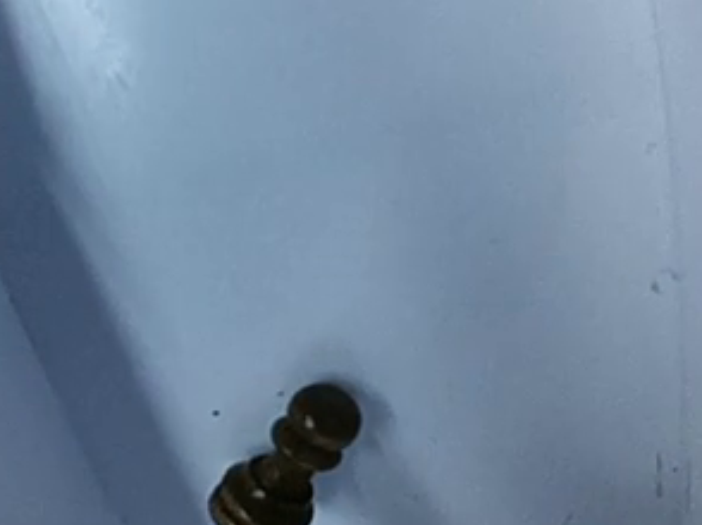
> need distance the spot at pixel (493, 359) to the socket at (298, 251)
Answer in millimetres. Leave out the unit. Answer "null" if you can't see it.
null
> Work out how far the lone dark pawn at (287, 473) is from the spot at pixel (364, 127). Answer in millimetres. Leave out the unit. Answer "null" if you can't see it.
55
